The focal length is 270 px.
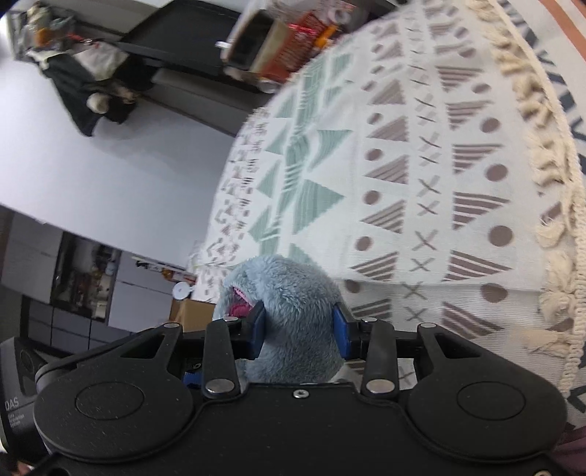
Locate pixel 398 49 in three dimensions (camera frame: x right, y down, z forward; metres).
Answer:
(0.118, -0.234, 0.259)

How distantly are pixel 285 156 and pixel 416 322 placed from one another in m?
0.34

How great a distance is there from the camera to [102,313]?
2.09 meters

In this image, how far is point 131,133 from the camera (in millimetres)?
1315

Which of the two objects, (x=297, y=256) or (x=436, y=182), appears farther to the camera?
(x=297, y=256)

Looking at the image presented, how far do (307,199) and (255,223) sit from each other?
0.17 m

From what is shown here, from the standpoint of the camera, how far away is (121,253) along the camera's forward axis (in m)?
2.25

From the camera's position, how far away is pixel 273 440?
0.04 meters

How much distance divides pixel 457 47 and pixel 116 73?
1357 mm

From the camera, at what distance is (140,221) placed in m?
1.36

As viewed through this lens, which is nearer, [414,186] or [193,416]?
[193,416]

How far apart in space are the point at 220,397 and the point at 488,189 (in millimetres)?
195

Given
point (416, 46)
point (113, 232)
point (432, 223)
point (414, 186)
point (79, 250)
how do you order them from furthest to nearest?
point (79, 250) → point (113, 232) → point (416, 46) → point (414, 186) → point (432, 223)

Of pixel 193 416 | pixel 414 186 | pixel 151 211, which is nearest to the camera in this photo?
pixel 193 416

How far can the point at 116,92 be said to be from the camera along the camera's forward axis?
1.02 m

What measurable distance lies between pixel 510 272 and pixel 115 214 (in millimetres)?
1645

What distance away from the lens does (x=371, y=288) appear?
0.21 metres

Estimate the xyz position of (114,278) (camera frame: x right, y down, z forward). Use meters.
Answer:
(-1.808, 0.367, 2.194)

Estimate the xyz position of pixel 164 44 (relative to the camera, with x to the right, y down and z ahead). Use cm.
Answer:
(-40.9, -58.9, 58.7)

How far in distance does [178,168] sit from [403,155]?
1558 millimetres

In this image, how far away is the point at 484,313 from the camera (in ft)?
0.43

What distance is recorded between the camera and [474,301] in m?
0.14
